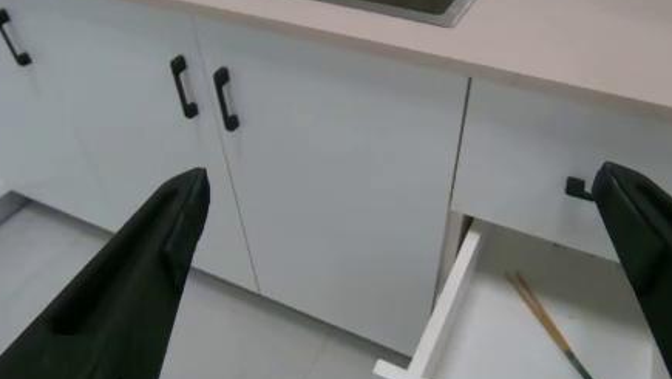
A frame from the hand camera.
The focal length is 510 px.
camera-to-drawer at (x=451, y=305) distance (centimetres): 64.7
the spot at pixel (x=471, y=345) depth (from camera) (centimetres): 73.2
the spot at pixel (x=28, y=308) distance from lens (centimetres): 120.6
